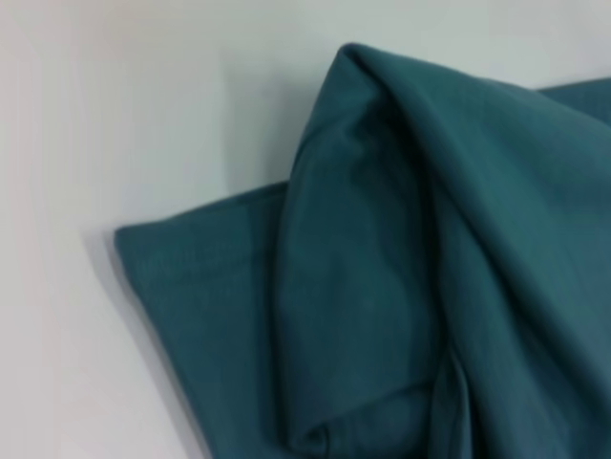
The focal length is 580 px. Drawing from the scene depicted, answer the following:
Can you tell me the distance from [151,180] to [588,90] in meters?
0.28

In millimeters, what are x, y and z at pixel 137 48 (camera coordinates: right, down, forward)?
(-61, -70, 222)

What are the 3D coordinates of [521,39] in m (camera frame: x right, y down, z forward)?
(0.132, -0.115, 0.349)

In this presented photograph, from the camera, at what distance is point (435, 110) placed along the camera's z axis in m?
0.24

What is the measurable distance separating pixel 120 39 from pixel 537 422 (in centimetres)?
21.4

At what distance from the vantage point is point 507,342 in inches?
8.90

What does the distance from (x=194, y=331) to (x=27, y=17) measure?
0.410ft

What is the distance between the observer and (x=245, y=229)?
0.21m

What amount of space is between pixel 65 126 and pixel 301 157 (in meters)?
0.08

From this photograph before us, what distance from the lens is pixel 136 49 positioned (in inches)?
8.72

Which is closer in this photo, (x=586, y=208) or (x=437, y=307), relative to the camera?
(x=437, y=307)

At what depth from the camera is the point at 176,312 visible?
192 mm

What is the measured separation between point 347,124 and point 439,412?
11.4 cm

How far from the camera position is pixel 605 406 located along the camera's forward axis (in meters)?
0.23

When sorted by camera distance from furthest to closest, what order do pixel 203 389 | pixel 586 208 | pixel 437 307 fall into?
pixel 586 208, pixel 437 307, pixel 203 389

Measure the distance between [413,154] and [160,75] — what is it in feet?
0.35

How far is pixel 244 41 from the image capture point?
24.7 centimetres

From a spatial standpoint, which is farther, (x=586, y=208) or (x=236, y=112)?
(x=586, y=208)

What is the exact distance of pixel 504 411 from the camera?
0.701ft

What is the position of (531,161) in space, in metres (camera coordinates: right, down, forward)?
(0.104, -0.033, 0.263)

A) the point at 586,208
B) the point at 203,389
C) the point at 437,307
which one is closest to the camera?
the point at 203,389

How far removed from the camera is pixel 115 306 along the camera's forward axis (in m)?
0.19
